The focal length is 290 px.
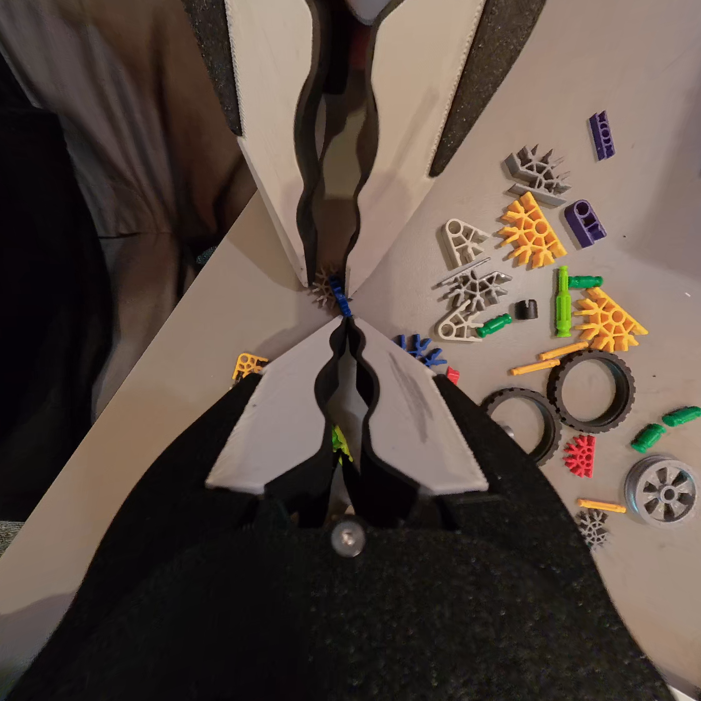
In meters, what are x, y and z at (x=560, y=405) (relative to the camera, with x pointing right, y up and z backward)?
(0.110, -0.029, -0.155)

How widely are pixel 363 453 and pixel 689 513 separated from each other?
0.210 meters

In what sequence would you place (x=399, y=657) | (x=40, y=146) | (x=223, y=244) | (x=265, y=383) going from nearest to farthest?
(x=399, y=657)
(x=265, y=383)
(x=223, y=244)
(x=40, y=146)

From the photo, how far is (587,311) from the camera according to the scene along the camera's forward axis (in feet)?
0.503

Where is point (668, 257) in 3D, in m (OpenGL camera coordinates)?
(0.173, 0.051, -0.160)

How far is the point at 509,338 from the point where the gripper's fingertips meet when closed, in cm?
8.6

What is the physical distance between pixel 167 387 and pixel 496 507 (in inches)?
6.05

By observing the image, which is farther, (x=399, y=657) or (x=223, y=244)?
(x=223, y=244)

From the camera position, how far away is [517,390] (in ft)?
0.504

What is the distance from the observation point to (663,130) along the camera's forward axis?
0.514ft

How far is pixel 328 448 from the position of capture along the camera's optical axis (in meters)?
0.073

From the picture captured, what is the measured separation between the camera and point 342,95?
0.149 meters

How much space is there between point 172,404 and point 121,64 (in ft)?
0.880

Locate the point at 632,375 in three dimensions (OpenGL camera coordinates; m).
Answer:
(0.155, -0.014, -0.162)

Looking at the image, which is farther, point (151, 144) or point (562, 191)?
point (151, 144)

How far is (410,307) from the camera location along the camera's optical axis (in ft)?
0.510

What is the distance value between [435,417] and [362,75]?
6.79 inches

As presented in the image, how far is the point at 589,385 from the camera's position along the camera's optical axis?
162 mm

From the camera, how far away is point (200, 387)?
0.152 m

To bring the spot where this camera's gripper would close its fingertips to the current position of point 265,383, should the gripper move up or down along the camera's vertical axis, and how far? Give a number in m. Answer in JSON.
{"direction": "down", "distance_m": 0.025}

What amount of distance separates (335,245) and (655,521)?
22.7 centimetres

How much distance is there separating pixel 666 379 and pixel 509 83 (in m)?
0.180

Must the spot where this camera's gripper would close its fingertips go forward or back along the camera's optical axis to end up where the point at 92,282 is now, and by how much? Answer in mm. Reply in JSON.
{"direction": "forward", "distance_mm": 69}

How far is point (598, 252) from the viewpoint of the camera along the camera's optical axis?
0.159 m

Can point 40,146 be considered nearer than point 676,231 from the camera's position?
No

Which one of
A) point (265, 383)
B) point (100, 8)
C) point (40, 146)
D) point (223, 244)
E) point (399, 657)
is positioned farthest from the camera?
point (100, 8)

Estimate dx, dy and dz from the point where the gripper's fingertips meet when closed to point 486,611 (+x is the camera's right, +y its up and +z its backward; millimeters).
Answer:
(20, -53, 109)
